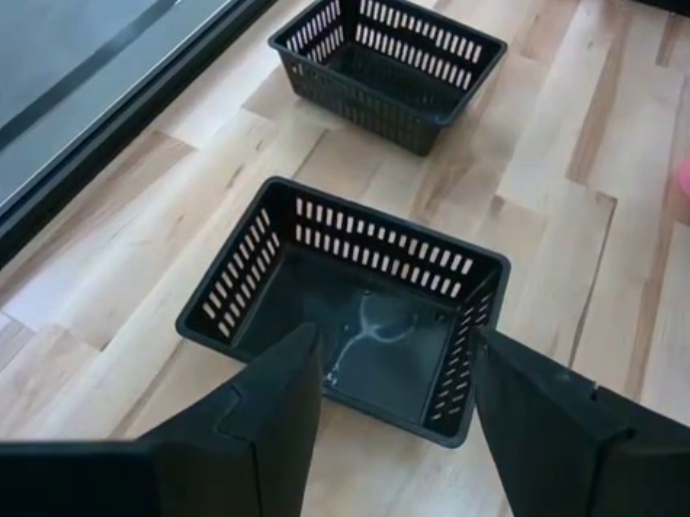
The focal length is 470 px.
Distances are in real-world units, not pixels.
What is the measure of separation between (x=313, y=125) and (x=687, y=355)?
1.038 ft

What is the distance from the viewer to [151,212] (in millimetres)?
342

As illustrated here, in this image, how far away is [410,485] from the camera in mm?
256

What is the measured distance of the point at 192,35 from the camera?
413 mm

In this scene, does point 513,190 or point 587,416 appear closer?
point 587,416

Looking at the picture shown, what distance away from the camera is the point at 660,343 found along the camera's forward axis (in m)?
0.30

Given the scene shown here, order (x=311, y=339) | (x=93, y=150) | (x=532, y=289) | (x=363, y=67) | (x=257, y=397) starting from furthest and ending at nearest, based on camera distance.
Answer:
(x=363, y=67), (x=93, y=150), (x=532, y=289), (x=311, y=339), (x=257, y=397)

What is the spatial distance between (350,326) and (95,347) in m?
0.16

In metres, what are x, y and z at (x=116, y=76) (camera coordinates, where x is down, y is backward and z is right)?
(-0.499, -1.295, -0.624)

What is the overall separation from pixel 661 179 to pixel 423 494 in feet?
1.01

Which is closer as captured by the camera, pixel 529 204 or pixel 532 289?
pixel 532 289

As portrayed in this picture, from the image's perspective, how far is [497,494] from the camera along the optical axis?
0.26m

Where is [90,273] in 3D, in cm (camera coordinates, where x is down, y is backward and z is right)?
(1.0, -31.6, -17.0)

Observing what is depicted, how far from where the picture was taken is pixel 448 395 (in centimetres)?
25.6

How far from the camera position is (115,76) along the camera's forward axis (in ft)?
4.26

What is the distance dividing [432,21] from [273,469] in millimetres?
397

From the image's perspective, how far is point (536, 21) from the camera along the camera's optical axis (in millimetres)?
470

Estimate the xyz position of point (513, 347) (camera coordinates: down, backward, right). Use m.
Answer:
(0.017, -0.090, 0.033)

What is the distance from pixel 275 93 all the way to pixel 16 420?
11.82 inches

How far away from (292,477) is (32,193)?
1.089ft

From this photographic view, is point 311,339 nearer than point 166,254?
Yes

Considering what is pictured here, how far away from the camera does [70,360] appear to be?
0.940 feet

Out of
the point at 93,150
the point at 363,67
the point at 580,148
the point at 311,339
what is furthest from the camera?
the point at 363,67
